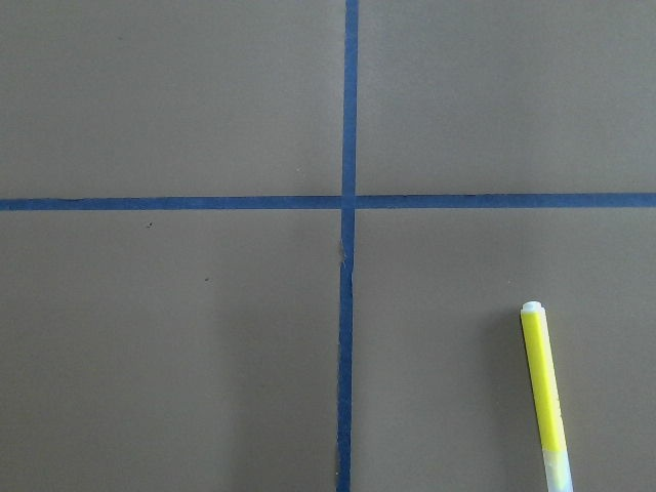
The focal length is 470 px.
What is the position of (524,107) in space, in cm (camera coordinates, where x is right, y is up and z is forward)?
(14.5, 10.2, 35.1)

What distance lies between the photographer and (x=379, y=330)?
350 millimetres

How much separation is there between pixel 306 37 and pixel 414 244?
18.6 cm

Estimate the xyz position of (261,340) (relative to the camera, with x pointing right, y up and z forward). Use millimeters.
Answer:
(-51, -74, 361)

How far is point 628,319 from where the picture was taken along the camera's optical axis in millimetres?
329

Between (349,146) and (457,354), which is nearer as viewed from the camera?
(457,354)

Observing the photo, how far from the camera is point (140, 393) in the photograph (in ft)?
1.214

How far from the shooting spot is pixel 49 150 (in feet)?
1.315

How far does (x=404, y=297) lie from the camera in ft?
1.149

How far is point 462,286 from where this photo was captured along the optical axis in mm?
345

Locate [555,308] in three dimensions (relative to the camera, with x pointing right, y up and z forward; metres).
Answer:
(0.160, -0.045, 0.336)

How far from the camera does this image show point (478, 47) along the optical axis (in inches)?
14.17

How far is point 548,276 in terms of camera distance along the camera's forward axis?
1.109 feet

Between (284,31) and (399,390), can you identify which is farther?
(284,31)

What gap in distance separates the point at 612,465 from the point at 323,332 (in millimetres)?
218

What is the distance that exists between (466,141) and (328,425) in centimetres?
23.4

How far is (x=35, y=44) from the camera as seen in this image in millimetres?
412

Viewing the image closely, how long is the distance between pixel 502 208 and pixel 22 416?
1.351ft

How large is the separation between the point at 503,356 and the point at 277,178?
0.700ft

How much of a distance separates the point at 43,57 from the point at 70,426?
31.2cm

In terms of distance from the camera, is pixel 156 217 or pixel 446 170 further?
pixel 156 217
